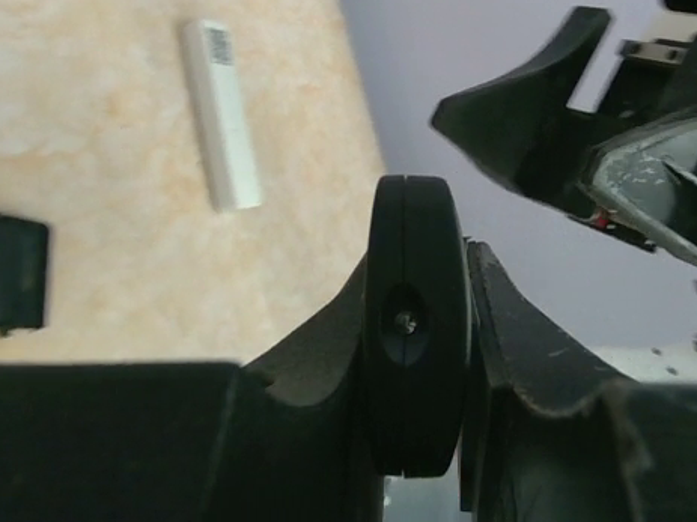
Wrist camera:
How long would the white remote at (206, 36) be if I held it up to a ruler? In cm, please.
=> 14.7 cm
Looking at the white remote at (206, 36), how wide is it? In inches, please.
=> 1.5 in
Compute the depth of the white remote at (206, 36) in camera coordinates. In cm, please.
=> 49.7 cm
